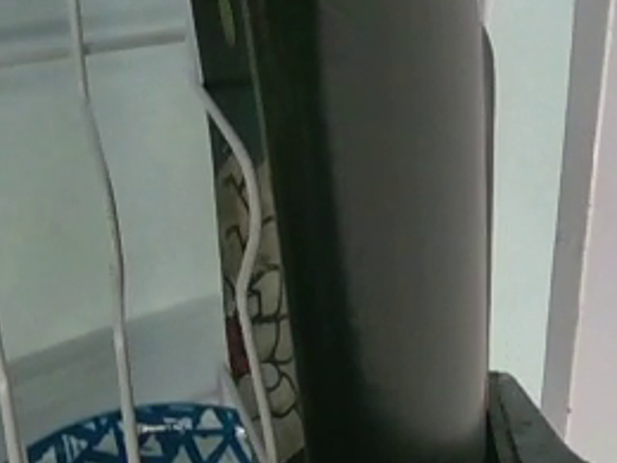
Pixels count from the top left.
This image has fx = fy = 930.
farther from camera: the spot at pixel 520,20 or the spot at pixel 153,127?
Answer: spot at pixel 520,20
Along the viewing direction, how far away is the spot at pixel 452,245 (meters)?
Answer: 0.086
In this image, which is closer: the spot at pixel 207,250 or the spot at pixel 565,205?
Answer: spot at pixel 207,250
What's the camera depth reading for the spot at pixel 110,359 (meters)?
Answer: 0.282
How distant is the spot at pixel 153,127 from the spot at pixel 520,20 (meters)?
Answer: 0.157
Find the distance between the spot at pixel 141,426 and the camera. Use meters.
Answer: 0.266
